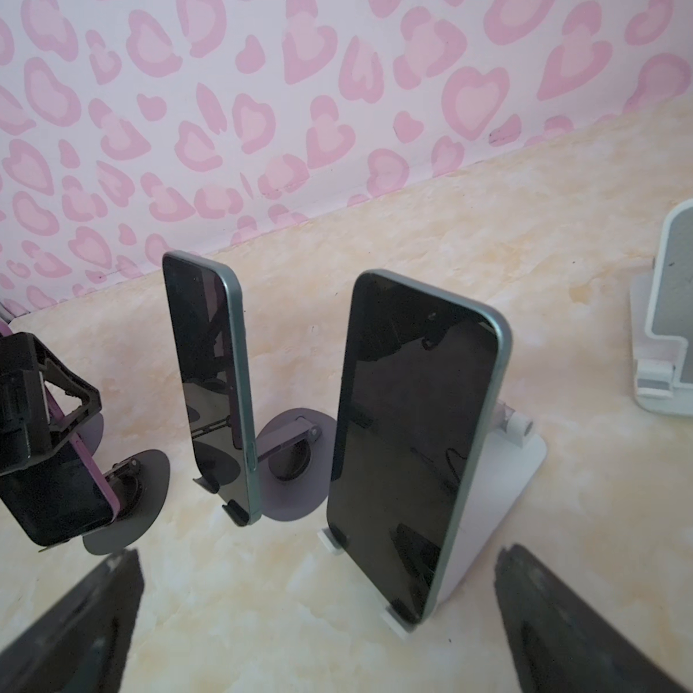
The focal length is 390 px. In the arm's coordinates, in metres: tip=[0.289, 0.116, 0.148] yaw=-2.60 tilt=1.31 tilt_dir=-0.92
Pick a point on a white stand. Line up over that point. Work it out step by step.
White stand: at (505, 485)
Where the gripper would land: (426, 675)
Gap right in the picture ≈ 0.062 m
Gap up in the picture ≈ 0.075 m
Picture right, in the arm's axes = (cos(yaw), sin(yaw)) = (cos(-2.60), sin(-2.60)) = (-0.857, -0.516)
Picture up, in the arm's axes = (-sin(yaw), cos(yaw)) = (0.516, -0.857)
Move = gap right × picture right + gap up × picture up = 0.062 × (-0.857, -0.516) + 0.075 × (0.516, -0.857) = (-0.014, -0.096) m
Goal = tip + move = (0.289, 0.116) + (-0.014, -0.096) = (0.275, 0.020) m
Length of the move = √((-0.014)² + (-0.096)²) = 0.097 m
Lined up before the move (within 0.02 m)? 0.097 ≥ 0.02, so no
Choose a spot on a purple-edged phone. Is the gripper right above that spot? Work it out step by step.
Purple-edged phone: at (57, 504)
Where the gripper would land: (426, 675)
Gap right in the picture ≈ -0.220 m
Gap up in the picture ≈ 0.093 m
Picture right, in the arm's axes = (cos(yaw), sin(yaw)) = (cos(-2.60), sin(-2.60)) = (-0.857, -0.516)
Picture up, in the arm's axes = (-sin(yaw), cos(yaw)) = (0.516, -0.857)
Move = gap right × picture right + gap up × picture up = -0.220 × (-0.857, -0.516) + 0.093 × (0.516, -0.857) = (0.237, 0.034) m
Goal = tip + move = (0.289, 0.116) + (0.237, 0.034) = (0.526, 0.150) m
Length of the move = √(0.237² + 0.034²) = 0.239 m
Lined up (within 0.02 m)? 0.239 ≥ 0.02, so no
